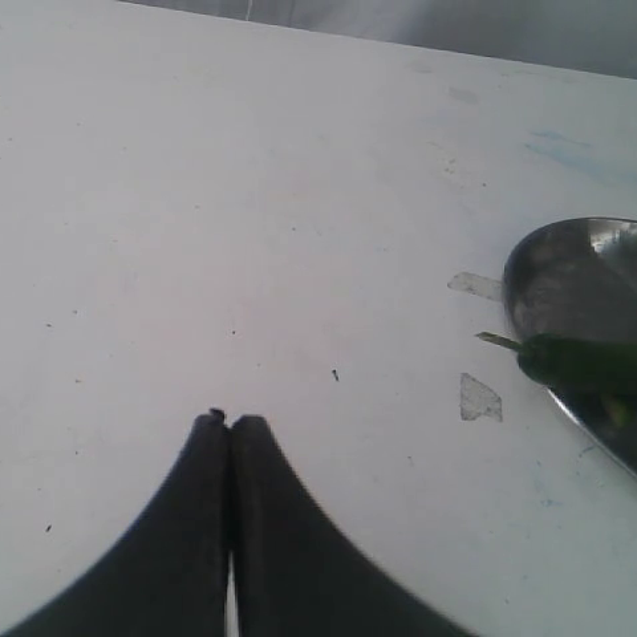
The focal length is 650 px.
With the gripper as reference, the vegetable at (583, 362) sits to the right.
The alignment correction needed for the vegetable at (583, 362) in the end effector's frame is 7.2 inches right and 3.2 inches down.
